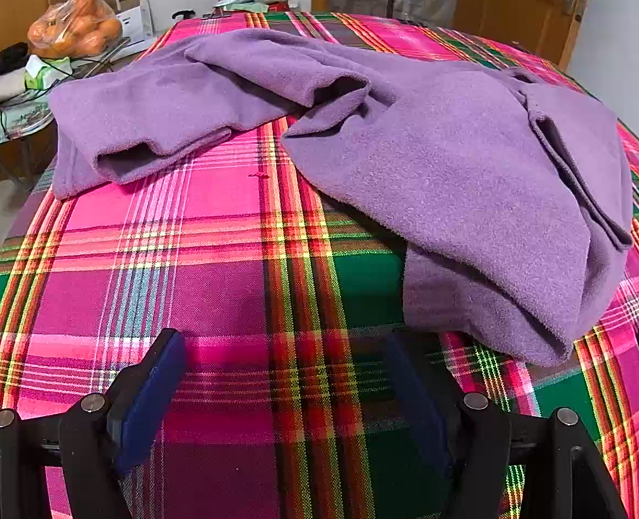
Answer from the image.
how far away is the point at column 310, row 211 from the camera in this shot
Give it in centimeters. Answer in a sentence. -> The point at column 310, row 211 is at a depth of 16.6 centimeters.
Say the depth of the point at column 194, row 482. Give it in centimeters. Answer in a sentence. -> From the viewpoint of this photo, the point at column 194, row 482 is 8.9 centimeters away.
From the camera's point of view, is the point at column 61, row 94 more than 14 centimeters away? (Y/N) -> Y
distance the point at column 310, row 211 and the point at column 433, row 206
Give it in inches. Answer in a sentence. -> distance from the point at column 310, row 211 to the point at column 433, row 206 is roughly 2.5 inches
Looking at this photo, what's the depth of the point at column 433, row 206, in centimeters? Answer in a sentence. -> From the viewpoint of this photo, the point at column 433, row 206 is 12.5 centimeters away.
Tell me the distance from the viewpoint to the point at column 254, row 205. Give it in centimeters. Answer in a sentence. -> The estimated depth of the point at column 254, row 205 from the camera is 16.5 centimeters.
